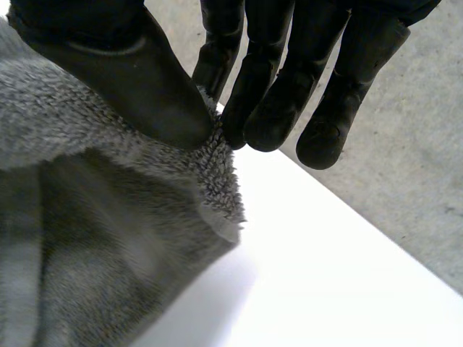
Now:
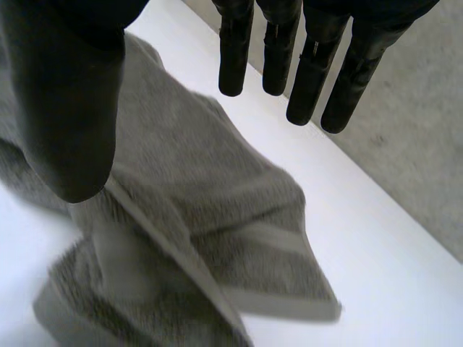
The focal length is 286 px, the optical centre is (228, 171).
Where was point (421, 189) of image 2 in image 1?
[392, 202]
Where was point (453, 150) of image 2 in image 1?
[419, 156]
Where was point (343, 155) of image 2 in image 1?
[302, 172]
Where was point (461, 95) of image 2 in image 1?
[419, 94]
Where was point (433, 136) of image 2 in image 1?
[397, 142]
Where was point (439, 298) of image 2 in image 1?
out of view
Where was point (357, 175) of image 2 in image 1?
[319, 194]
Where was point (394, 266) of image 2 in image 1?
[372, 313]
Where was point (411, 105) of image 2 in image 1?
[369, 109]
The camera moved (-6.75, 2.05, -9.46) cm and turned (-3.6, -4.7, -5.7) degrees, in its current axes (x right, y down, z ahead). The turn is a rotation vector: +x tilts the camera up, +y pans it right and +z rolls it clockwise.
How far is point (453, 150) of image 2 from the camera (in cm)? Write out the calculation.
Same point in image 1: (419, 156)
Lens distortion: small
Corrected for the turn = (419, 156) rotated by (3.6, 4.7, 5.7) degrees = (457, 158)
Disparity in y = 158 − 150 = 8 px, too small to triangulate
Estimated depth ≈ 55.5 cm
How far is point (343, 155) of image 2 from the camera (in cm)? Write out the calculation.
Same point in image 1: (302, 172)
Lens distortion: small
Corrected for the turn = (302, 172) rotated by (3.6, 4.7, 5.7) degrees = (328, 163)
Disparity in x = 328 − 343 = -15 px
Pixels from centre = 328 − 228 = 100 px
Depth = (focal length × move right − pixels from centre × move ahead) / disparity = (286 × (-6.75) − 100 × (-9.46)) / (-15) = (-1930.5 − (-946)) / (-15) = -984.5 / (-15) = 65.6 cm
